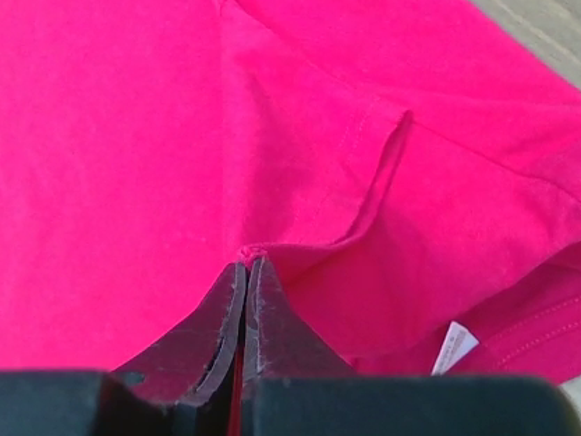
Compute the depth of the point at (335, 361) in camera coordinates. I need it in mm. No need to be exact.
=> 84 millimeters
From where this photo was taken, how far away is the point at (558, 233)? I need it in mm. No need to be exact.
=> 216 millimeters
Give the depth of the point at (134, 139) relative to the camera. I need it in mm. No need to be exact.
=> 319 millimeters
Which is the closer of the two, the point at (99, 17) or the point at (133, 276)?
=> the point at (133, 276)
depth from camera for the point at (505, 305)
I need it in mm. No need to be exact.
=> 226 millimeters
